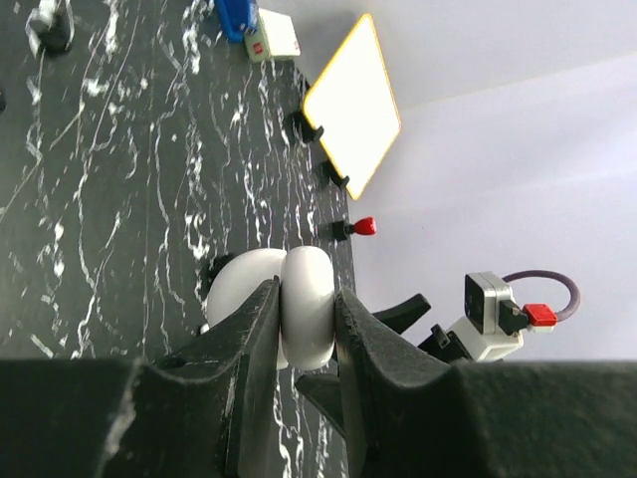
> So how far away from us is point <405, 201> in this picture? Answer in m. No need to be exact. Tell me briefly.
0.87 meters or so.
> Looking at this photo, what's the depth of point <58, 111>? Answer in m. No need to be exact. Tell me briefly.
Maybe 0.24 meters.
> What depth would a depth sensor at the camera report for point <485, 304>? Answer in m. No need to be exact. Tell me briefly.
Approximately 0.30 meters.
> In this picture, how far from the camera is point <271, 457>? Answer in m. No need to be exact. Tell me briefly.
It's roughly 0.41 meters from the lens.
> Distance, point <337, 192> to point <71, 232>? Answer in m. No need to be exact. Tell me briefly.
Around 0.62 meters, point to point.
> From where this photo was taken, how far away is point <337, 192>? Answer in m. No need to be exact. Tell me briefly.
0.82 meters or so.
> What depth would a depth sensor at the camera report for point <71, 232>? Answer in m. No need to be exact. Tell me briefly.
About 0.24 meters from the camera.
